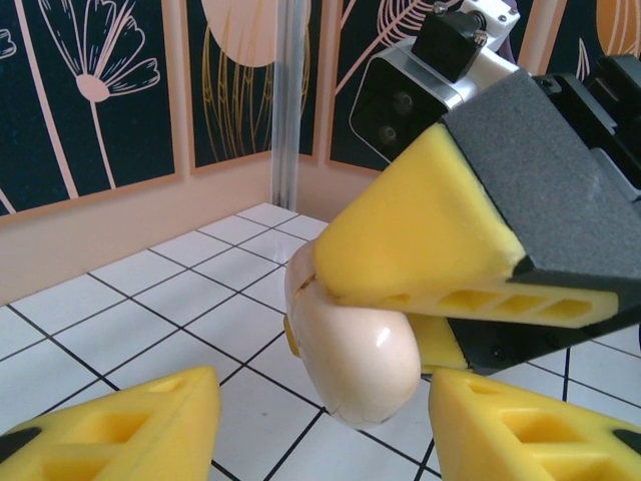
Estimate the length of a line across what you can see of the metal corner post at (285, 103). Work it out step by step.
True size ~ 5.5 cm
Edges: (274, 103), (301, 105)
Size in pixels = sqrt((301 - 274)**2 + (105 - 103)**2) = 27 px
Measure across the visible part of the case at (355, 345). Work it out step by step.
True size ~ 4.3 cm
Edges: (297, 250), (396, 411)
Size in pixels = sqrt((396 - 297)**2 + (411 - 250)**2) = 189 px
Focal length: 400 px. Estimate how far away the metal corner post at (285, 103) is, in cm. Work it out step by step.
Depth = focal length * true size / size in pixels = 400 * 5.5 / 27 = 81.5 cm
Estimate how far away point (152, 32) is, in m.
0.54
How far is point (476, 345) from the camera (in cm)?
14.5
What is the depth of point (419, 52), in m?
0.15
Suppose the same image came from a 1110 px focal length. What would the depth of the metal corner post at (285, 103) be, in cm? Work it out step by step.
Depth = focal length * true size / size in pixels = 1110 * 5.5 / 27 = 226.1 cm
